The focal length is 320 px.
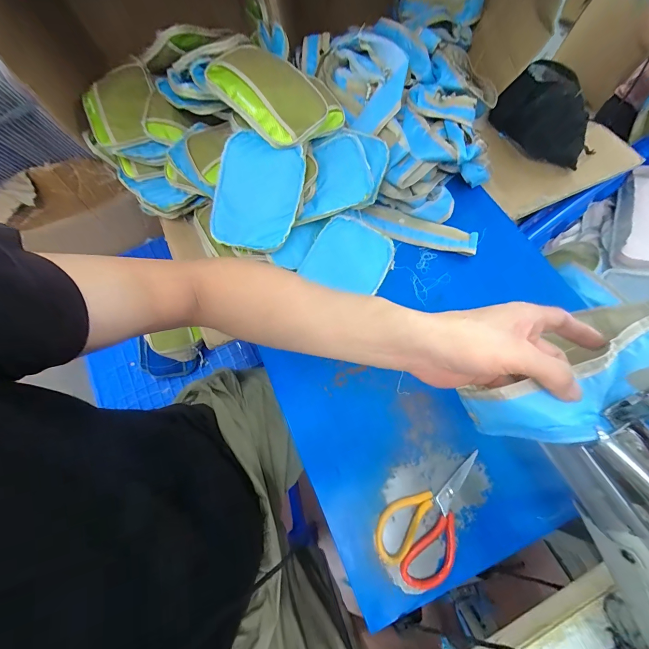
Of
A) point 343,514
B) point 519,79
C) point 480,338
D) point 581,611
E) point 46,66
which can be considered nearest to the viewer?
point 480,338

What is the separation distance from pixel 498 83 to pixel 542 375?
833 millimetres

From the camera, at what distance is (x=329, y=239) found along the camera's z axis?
58.8cm

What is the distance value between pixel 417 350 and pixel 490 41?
95.4 cm

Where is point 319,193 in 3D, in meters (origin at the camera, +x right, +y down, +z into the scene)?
(-0.009, -0.245, 0.593)

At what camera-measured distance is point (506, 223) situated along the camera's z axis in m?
0.667

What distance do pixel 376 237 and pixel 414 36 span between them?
49.2cm

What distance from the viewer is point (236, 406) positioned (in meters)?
0.540

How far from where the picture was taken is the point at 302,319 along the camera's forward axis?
287 mm

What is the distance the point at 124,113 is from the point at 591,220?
3.799ft

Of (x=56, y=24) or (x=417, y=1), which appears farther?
(x=417, y=1)

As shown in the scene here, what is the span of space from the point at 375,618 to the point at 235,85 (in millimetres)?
803

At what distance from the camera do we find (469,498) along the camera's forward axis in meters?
0.452

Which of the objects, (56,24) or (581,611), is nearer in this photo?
(581,611)

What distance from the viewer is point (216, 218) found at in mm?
560

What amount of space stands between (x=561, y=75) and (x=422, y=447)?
2.719 ft

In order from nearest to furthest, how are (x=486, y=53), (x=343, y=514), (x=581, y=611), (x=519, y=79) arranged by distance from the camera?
(x=581, y=611), (x=343, y=514), (x=519, y=79), (x=486, y=53)

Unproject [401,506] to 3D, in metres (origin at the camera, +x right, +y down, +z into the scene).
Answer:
(0.110, 0.258, 0.451)

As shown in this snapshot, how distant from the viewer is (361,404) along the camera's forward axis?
0.532 m

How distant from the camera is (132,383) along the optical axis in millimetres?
876

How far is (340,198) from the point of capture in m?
0.571

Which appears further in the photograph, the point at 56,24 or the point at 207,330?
the point at 207,330

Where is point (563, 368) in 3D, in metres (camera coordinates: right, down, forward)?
(0.165, 0.030, 0.219)
